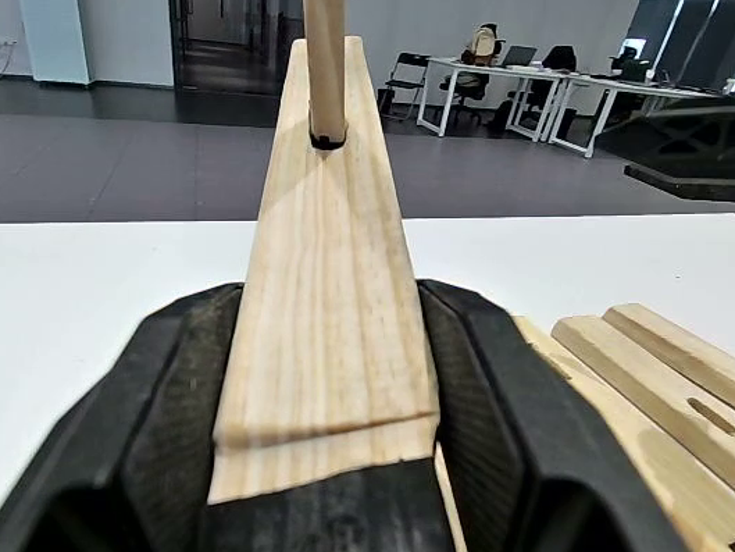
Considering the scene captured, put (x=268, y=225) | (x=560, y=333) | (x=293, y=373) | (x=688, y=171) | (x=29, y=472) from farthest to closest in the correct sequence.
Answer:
(x=560, y=333), (x=688, y=171), (x=268, y=225), (x=293, y=373), (x=29, y=472)

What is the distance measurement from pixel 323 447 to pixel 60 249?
0.423m

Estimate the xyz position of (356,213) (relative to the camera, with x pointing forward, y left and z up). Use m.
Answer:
(0.112, 0.003, 0.017)

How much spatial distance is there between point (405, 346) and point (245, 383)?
3.1 cm

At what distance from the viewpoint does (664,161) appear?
0.154m

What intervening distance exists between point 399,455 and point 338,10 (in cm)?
9.4

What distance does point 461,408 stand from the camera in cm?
7.2

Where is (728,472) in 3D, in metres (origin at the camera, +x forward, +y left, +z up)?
(0.237, -0.202, -0.110)

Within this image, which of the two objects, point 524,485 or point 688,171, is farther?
point 688,171

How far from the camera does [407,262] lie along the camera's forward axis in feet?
0.337

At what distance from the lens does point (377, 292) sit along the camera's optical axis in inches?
3.69

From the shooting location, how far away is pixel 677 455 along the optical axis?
0.818ft

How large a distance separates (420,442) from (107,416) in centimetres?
4.7

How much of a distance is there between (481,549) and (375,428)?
0.025 m

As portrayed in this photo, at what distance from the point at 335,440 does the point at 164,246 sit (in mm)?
406

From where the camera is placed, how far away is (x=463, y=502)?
0.238ft

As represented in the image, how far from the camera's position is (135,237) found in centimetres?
42.7

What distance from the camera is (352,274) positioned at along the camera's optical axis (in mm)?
97

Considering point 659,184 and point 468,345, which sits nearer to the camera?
point 468,345

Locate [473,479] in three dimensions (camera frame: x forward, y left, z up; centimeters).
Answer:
(6.8, -1.7, -3.3)

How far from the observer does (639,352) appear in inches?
12.74

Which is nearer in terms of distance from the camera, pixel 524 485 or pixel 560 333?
pixel 524 485

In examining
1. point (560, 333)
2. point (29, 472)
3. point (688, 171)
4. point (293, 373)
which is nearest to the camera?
point (29, 472)
